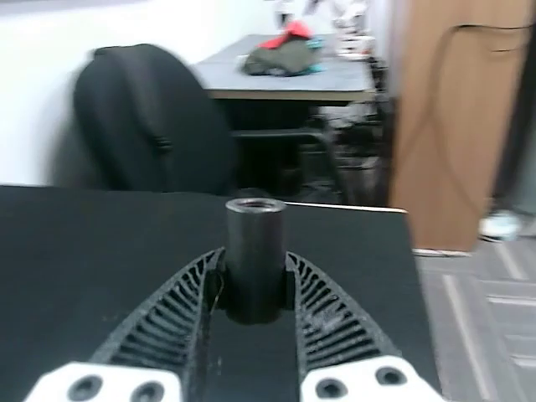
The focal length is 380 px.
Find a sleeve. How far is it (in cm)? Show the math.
Position in the image: (255, 226)
Edge pixels: (224, 261), (285, 261)
Span in the image = 285 - 224 = 61 px
Real span ≈ 2.0 cm
Depth = focal length * real span / span in the image = 380 * 2.0 / 61 = 12.5 cm
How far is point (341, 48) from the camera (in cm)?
127.8
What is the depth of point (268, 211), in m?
0.117
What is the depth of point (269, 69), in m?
1.034
